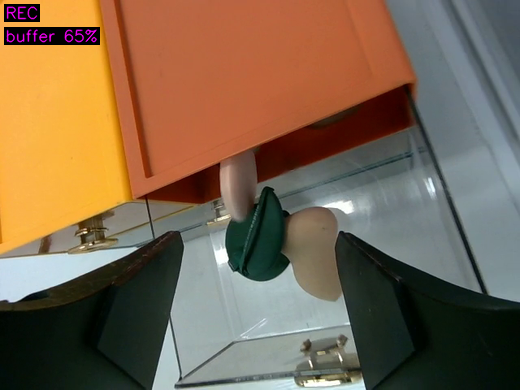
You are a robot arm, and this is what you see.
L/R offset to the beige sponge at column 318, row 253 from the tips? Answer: right 34 millimeters
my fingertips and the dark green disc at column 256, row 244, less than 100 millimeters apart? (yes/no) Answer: yes
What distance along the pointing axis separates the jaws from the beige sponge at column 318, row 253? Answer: 10 millimeters
